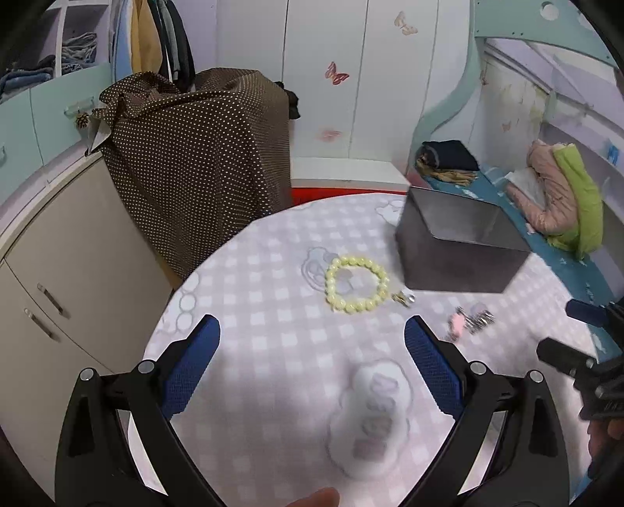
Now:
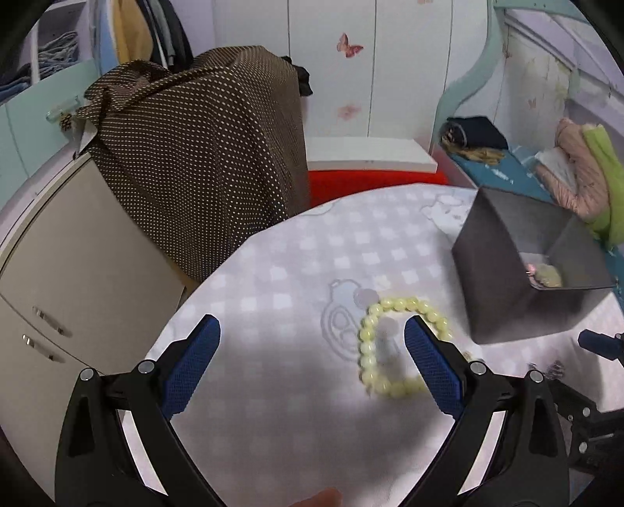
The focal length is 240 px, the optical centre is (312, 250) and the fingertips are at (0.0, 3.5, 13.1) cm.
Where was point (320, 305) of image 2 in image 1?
[301, 260]
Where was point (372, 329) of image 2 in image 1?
[333, 272]
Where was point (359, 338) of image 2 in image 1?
[325, 278]
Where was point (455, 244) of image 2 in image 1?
[397, 229]
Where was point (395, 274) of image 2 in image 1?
[352, 245]
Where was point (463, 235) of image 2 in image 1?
[400, 222]
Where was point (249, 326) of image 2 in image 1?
[253, 270]
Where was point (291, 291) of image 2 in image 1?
[282, 251]
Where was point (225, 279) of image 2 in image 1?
[237, 245]
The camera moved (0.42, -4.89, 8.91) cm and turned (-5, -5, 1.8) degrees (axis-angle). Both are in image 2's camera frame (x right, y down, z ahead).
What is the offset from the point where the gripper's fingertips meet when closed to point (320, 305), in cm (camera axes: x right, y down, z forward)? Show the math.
In image 1: (301, 260)
Lens distortion: small
Corrected for the turn = (301, 260) rotated by (5, 5, -1.8) degrees = (322, 239)
Disparity in y = 239 − 305 = -66 px
Pixels from centre = 239 − 250 = -11 px
Depth = (focal length × move down − pixels from centre × move ahead) ÷ disparity = (240 × (-4.89) − (-11) × 8.91) ÷ (-66) = (-1173.6 − (-98.01)) ÷ (-66) = -1075.59 ÷ (-66) = 16.3 cm
Right of the camera = (x − centre x) × depth ÷ focal length = (320 − 312) × 16.3 ÷ 240 = 0.5 cm
Down from the camera = (y − centre y) × depth ÷ focal length = (305 − 250) × 16.3 ÷ 240 = 3.7 cm
Offset = (right, down, depth) − fingertips = (0.5, 3.7, 16.3) − (0.0, 3.5, 13.1) = (0.5, 0.2, 3.2) cm
Would closing now pinch that exact spot? no
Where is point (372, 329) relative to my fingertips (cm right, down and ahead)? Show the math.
In image 1: (333, 272)
Lens distortion: small
Corrected for the turn = (333, 272) rotated by (5, 5, -1.8) degrees = (355, 250)
Disparity in y = 250 − 329 = -79 px
Pixels from centre = 250 − 250 = 0 px
Depth = (focal length × move down − pixels from centre × move ahead) ÷ disparity = (240 × (-4.89) − 0 × 8.91) ÷ (-79) = (-1173.6 − 0) ÷ (-79) = -1173.6 ÷ (-79) = 14.9 cm
Right of the camera ≈ 3.9 cm
Down from the camera ≈ 5.1 cm
Offset = (right, down, depth) − fingertips = (3.9, 5.1, 14.9) − (0.0, 3.5, 13.1) = (3.9, 1.6, 1.8) cm
Would closing now pinch that exact spot? no
